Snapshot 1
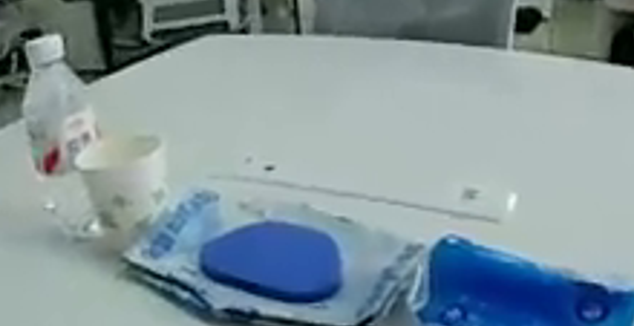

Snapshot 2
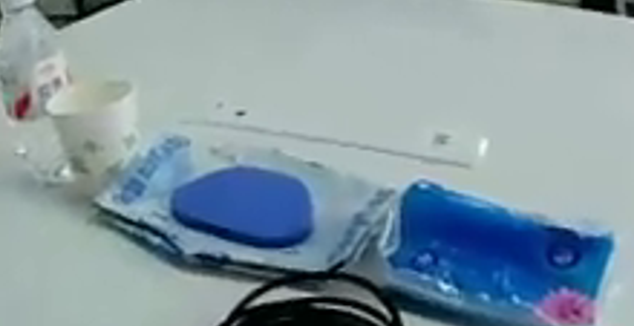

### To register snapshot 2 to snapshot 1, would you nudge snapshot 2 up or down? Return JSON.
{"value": "down"}

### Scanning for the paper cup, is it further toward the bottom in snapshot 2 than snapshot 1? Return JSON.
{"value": "no"}

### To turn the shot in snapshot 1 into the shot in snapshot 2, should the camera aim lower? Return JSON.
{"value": "yes"}

